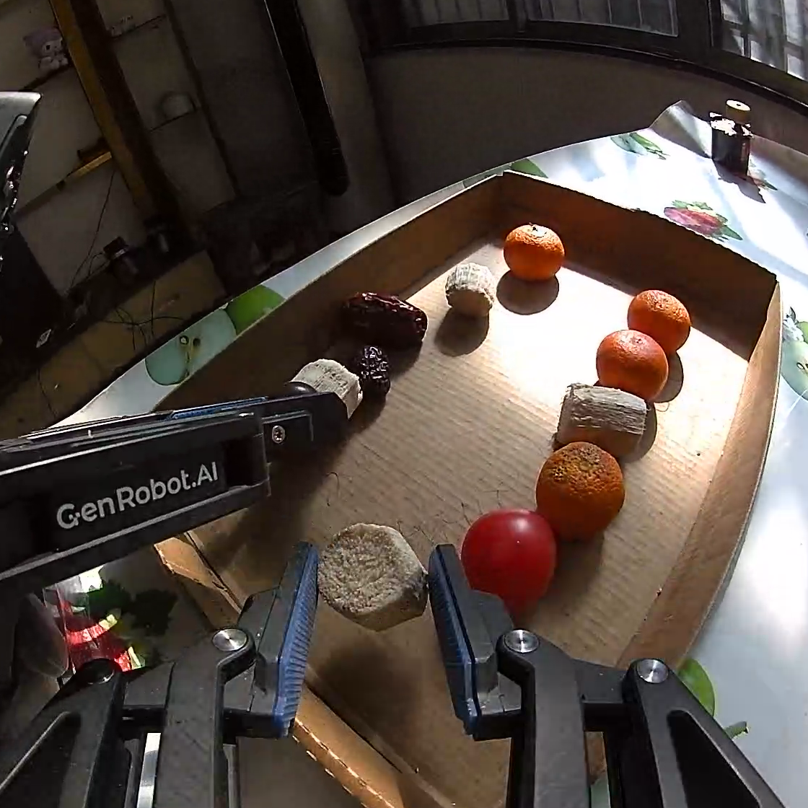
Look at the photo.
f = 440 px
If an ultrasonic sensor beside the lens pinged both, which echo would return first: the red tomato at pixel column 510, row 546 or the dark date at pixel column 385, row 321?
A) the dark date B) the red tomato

B) the red tomato

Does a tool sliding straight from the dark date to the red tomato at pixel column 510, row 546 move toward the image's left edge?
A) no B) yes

A) no

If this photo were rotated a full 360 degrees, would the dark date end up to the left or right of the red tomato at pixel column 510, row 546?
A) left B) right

A) left

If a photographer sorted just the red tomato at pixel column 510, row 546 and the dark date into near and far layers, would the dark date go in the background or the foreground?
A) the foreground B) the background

B) the background

